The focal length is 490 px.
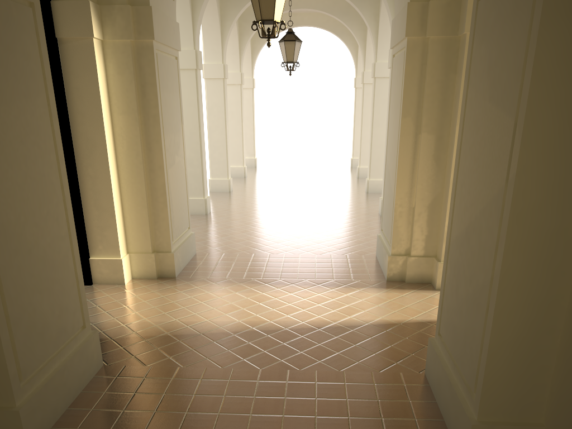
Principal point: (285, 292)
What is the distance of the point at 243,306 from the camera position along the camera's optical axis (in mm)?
6994

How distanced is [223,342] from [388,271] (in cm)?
330

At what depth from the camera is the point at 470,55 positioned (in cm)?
400

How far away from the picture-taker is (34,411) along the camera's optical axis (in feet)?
13.3

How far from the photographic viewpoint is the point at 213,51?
15209mm

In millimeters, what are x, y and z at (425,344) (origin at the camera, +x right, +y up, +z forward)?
(1673, -619, 5847)

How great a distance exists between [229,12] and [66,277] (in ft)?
43.3

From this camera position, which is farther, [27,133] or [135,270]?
[135,270]

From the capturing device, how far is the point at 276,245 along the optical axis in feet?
33.2

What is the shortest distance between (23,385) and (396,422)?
3201 mm

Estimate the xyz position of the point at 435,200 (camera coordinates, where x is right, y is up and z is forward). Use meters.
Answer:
(2.29, 1.41, 7.47)

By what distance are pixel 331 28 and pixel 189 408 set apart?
21508 millimetres

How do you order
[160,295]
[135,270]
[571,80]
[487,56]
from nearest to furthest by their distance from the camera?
1. [571,80]
2. [487,56]
3. [160,295]
4. [135,270]

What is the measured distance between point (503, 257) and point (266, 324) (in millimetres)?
3634

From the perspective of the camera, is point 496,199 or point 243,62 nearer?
point 496,199

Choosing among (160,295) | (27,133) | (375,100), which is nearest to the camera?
(27,133)

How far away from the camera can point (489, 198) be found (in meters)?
3.53

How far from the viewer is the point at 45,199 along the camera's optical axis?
427 cm

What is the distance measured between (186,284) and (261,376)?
3.23 m

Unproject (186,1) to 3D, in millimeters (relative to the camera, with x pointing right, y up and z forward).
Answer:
(-2295, 6689, 11260)

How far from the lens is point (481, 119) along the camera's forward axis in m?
3.72

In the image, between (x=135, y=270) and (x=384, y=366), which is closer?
(x=384, y=366)

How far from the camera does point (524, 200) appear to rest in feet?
10.2
